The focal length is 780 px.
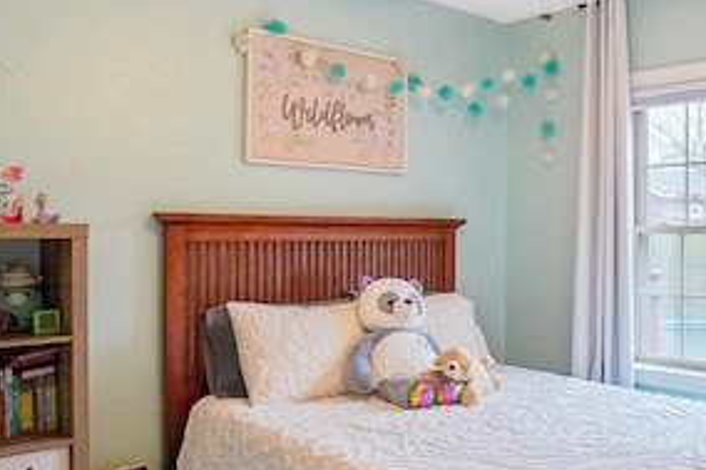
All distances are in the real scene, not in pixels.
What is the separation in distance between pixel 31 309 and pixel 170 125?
2.73ft

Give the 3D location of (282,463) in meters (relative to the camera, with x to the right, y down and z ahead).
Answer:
(-0.19, 0.67, 2.40)

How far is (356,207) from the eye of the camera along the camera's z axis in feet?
11.9

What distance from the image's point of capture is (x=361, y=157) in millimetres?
3614

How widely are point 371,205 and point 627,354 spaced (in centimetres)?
137

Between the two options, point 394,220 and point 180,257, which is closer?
point 180,257

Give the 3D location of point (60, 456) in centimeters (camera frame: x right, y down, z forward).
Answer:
(-84, 66, 258)

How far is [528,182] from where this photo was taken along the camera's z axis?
4036 millimetres

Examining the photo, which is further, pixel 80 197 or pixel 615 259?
pixel 615 259

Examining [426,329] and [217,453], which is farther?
[426,329]

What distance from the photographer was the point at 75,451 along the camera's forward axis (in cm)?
259

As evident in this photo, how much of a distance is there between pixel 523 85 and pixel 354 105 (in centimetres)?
102

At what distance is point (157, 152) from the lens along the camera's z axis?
3.09 m

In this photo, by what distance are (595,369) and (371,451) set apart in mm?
1625

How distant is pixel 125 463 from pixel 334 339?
84cm

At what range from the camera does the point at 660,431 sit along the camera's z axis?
2.32 m

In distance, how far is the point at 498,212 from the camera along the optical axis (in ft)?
13.6

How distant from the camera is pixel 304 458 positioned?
2.32 metres

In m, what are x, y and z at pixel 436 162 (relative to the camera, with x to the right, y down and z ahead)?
(0.43, -0.36, 3.89)

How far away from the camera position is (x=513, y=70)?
4021mm

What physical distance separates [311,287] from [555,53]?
5.69 feet
